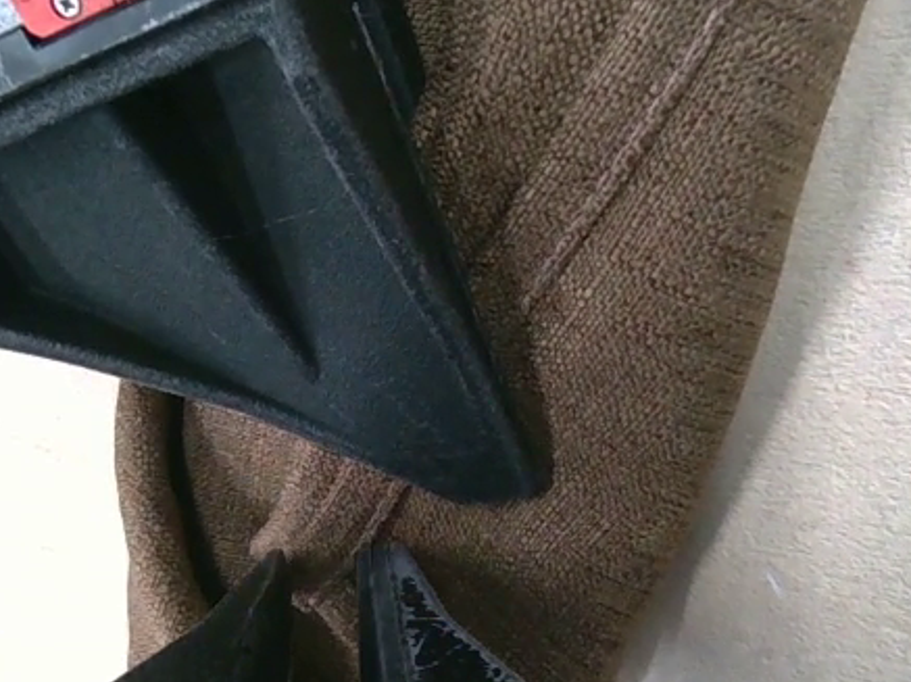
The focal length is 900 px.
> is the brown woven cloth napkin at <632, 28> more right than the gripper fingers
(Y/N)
Y
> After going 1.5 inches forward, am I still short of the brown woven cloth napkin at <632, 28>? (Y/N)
N
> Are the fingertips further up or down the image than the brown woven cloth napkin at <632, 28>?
down
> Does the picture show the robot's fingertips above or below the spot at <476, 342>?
below
